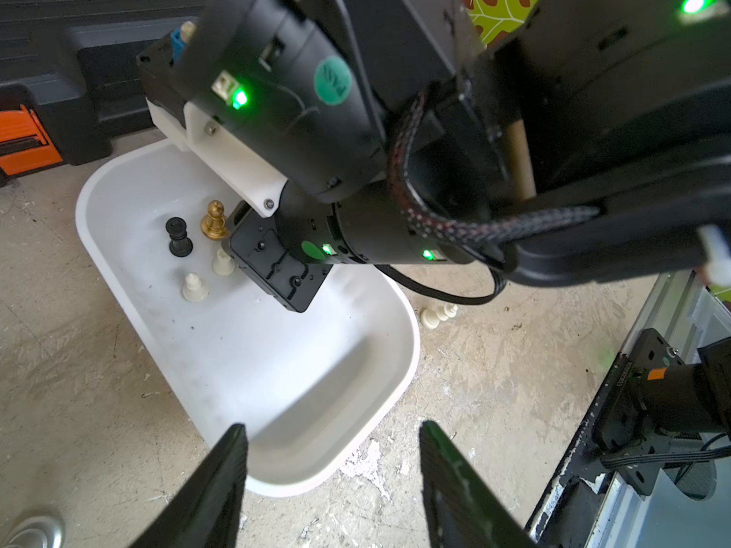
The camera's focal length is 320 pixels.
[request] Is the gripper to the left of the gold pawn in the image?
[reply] no
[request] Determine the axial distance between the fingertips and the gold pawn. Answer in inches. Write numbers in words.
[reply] eight inches
